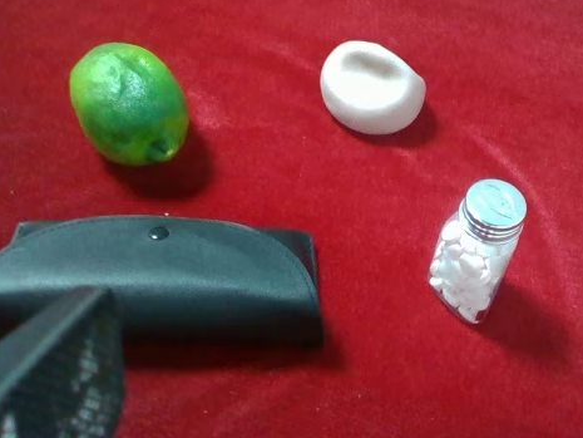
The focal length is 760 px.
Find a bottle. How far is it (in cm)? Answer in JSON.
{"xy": [478, 237], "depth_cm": 38.0}
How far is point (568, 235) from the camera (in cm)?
47.7
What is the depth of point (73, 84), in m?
0.447
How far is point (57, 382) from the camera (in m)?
0.096
